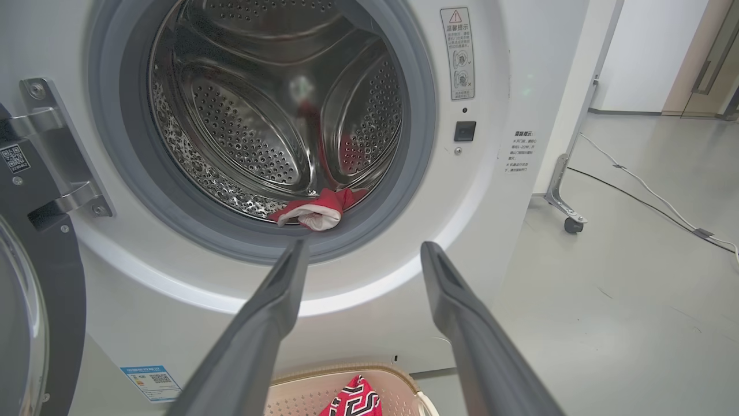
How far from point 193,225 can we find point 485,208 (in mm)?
349

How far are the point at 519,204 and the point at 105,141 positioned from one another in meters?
0.454

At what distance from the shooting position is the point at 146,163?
0.292 m

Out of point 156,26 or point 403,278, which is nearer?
point 156,26

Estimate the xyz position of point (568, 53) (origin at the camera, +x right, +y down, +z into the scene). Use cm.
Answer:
(18.7, -15.8, 25.5)

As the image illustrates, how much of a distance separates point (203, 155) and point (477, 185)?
1.097ft

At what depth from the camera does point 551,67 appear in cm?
26.1

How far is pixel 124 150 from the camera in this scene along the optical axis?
278 mm

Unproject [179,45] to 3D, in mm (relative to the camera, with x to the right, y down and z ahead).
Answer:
(-211, -196, 302)

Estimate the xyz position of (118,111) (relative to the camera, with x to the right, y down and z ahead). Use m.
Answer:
(-0.241, -0.107, 0.259)

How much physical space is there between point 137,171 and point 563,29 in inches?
17.24

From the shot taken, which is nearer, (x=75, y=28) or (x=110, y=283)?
(x=75, y=28)

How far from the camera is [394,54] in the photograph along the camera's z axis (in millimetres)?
268

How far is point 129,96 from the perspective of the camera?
267mm

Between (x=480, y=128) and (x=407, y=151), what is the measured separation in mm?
80

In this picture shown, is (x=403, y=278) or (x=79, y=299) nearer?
(x=79, y=299)

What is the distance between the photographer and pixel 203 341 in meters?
0.416

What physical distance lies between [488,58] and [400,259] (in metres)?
0.244

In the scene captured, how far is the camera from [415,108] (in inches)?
10.98

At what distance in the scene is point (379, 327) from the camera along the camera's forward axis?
451 mm

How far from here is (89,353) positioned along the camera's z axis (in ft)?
1.421
